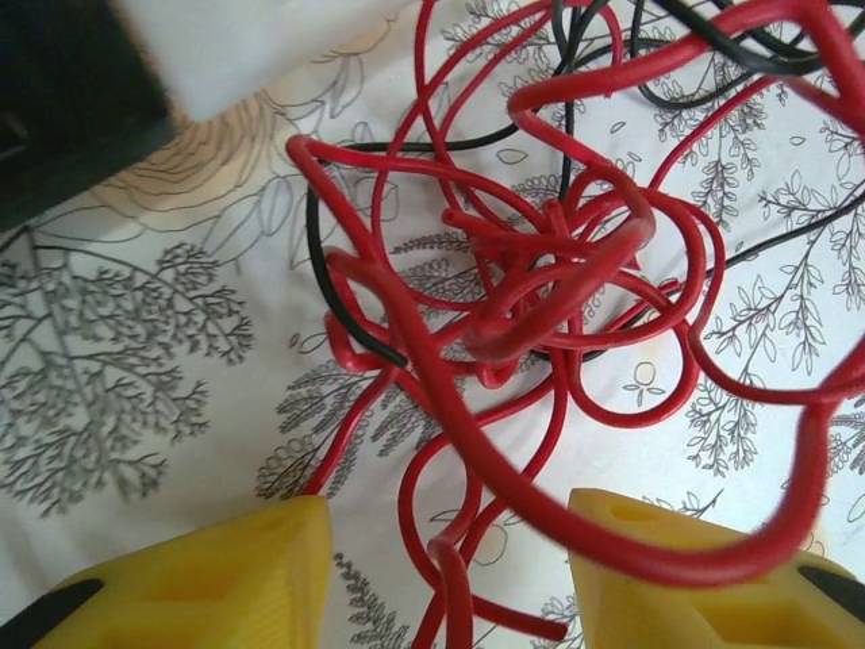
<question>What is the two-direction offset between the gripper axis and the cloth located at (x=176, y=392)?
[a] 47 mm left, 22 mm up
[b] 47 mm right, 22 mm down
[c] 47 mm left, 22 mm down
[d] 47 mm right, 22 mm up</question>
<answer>[a]</answer>
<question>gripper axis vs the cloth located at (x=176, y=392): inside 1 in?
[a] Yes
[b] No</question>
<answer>[b]</answer>
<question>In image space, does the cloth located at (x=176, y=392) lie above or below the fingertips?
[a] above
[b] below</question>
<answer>[a]</answer>
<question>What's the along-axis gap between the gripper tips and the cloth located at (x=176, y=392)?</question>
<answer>7 mm</answer>
